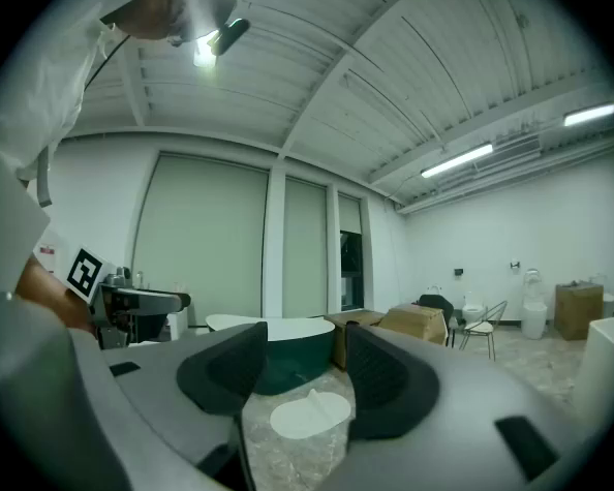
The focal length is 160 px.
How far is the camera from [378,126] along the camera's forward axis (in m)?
1.602

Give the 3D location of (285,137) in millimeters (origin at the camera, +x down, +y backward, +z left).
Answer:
(-1381, -1765, 267)

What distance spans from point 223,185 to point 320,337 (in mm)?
2082

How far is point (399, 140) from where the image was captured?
1760 millimetres

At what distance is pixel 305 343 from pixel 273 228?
1328mm

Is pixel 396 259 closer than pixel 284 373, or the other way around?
pixel 284 373

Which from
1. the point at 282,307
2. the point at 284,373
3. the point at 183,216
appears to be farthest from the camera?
the point at 282,307

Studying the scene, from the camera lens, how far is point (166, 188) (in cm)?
145.2

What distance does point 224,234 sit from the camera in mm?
1753

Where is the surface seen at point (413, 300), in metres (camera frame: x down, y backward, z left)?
(1.239, -3.062, -2.416)

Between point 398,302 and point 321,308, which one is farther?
point 398,302

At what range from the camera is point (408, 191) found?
3003 mm

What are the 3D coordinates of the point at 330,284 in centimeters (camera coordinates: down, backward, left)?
(60.3, -235.3, -35.7)

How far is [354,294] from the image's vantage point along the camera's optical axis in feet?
9.673

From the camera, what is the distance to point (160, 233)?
1.384 metres

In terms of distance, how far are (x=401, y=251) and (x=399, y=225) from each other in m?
0.593

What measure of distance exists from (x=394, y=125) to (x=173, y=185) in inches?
112.20

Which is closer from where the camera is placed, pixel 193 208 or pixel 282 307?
pixel 193 208

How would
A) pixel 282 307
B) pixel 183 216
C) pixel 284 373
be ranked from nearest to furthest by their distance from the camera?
pixel 284 373
pixel 183 216
pixel 282 307

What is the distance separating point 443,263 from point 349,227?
2.110 meters

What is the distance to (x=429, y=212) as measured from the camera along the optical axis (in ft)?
9.505

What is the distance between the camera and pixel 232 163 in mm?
1867

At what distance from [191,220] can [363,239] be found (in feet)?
9.038
